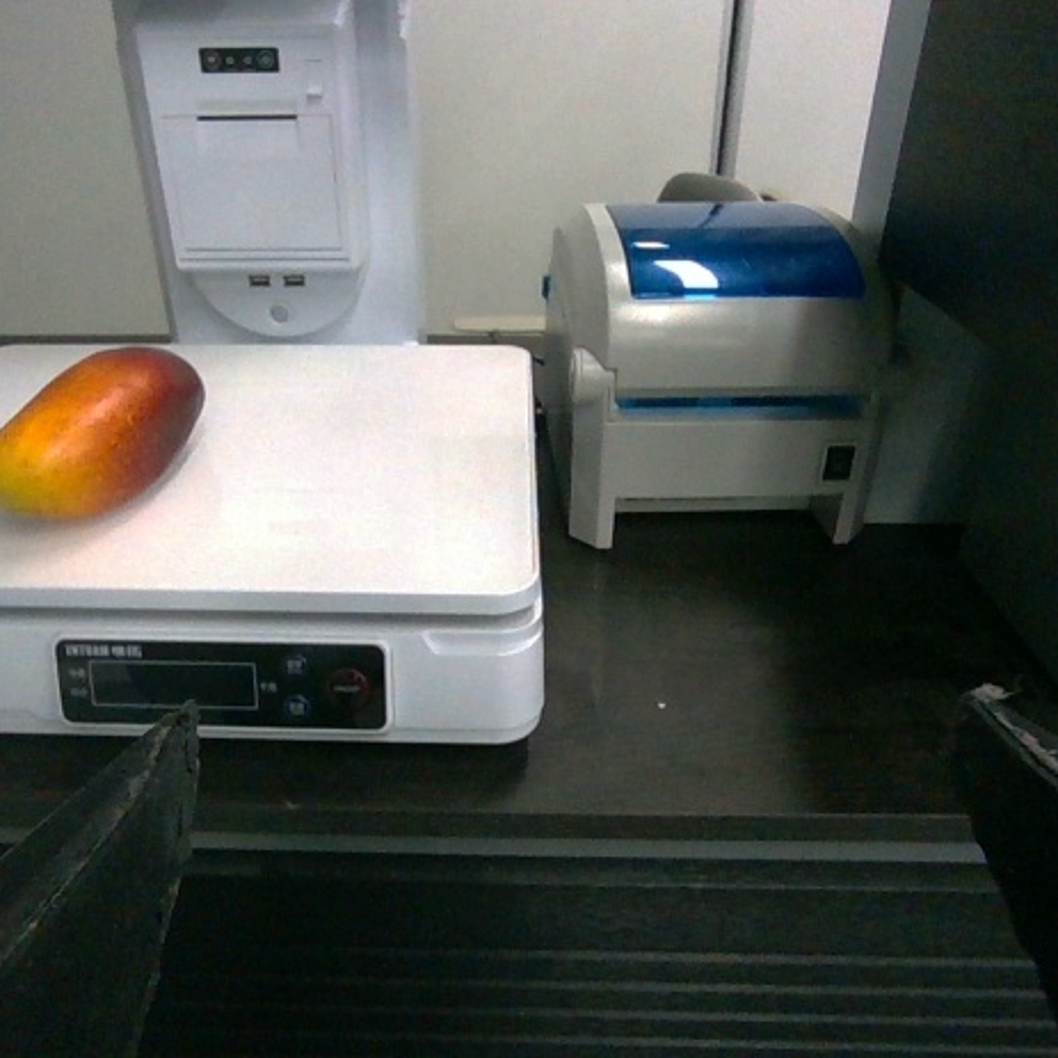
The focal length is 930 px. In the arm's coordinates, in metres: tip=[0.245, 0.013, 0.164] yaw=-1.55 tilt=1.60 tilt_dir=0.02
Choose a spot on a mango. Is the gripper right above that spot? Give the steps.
Mango: pixel (87, 435)
Where the gripper would land: below the picture
Error right in the picture ~ -0.171 m
Error up in the picture ~ 0.269 m
Picture right, in the arm's axes = (cos(yaw), sin(yaw)) = (cos(-1.55), sin(-1.55)) = (0.021, -1.000)
Picture up, in the arm's axes = (-sin(yaw), cos(yaw)) = (1.000, 0.021)
Move = error right * picture right + error up * picture up = -0.171 * (0.021, -1.000) + 0.269 * (1.000, 0.021) = (0.265, 0.177) m
Target = tip + move = (0.245, 0.013) + (0.265, 0.177) = (0.510, 0.190) m
Distance to move = sqrt(0.265**2 + 0.177**2) = 0.319 m
Lined up (within 0.02 m)? 0.319 >= 0.02, so no
